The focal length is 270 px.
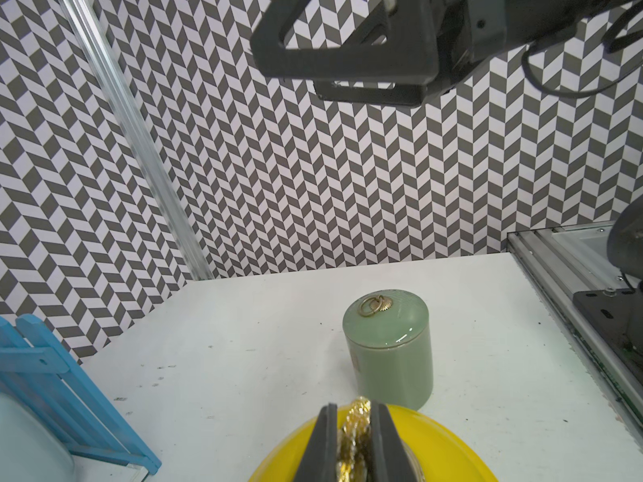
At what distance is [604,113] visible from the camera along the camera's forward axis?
0.397 meters

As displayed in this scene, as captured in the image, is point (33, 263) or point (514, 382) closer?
point (514, 382)

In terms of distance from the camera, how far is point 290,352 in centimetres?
35.5

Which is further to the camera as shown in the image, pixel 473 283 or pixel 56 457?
pixel 473 283

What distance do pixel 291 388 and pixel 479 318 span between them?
245 millimetres

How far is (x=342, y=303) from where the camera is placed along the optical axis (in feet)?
1.393

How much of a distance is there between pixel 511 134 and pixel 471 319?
312 millimetres

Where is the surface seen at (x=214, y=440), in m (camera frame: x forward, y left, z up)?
(0.269, 0.107, -0.190)

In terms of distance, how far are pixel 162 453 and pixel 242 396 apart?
0.085 meters

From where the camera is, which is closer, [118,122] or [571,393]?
[571,393]

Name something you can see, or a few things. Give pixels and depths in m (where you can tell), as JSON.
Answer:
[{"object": "sage green canister", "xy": [390, 346], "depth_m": 0.215}, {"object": "yellow canister", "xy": [452, 450]}]

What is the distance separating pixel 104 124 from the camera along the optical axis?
584mm

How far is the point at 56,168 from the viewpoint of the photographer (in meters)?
0.500

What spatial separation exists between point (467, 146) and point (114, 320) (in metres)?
0.725

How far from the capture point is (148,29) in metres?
0.558

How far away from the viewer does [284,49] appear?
12.3 centimetres

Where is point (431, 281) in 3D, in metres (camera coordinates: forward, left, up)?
(0.418, -0.178, -0.062)

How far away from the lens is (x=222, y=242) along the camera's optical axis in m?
0.707
